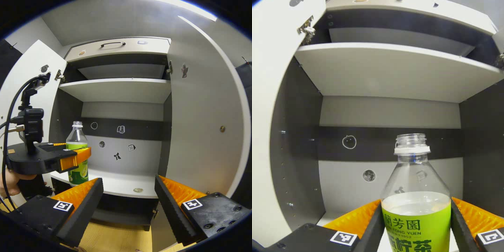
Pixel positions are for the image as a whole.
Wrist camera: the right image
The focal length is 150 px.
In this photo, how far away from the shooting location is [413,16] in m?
0.285

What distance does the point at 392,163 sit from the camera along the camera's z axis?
0.447 metres

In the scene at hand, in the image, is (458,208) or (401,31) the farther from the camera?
(401,31)

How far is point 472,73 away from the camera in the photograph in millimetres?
283

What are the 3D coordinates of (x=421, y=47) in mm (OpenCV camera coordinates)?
(127, -297, 421)

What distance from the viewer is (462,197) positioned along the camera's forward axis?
434mm

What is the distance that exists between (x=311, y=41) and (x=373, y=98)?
0.288 metres

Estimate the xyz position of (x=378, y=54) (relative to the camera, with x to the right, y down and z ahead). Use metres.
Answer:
(-0.007, -0.157, 0.263)

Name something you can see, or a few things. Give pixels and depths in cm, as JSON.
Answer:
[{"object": "bottle", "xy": [416, 220], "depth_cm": 8.7}]

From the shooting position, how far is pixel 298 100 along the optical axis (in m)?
0.305

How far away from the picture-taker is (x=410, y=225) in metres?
0.088

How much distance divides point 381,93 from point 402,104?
0.082 meters

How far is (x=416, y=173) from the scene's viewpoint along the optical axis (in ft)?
0.365

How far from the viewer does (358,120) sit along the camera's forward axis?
47.0 centimetres

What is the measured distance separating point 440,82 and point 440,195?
341 millimetres

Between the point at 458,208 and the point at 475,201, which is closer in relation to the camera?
the point at 458,208

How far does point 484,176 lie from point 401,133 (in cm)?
30.4

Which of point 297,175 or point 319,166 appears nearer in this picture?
point 297,175
